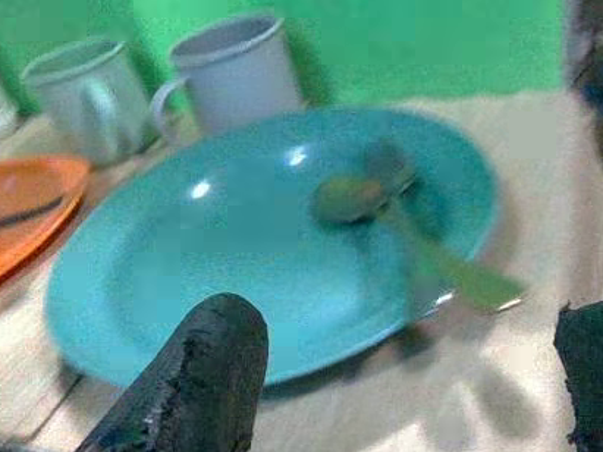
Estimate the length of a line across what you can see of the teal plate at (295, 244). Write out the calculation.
True span ≈ 21.2 cm
Edges: (49, 323), (496, 180)
Span in pixels = √((496 - 49)² + (323 - 180)²) = 469 px
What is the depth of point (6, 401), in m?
0.269
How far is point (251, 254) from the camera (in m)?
0.319
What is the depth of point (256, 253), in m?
0.319
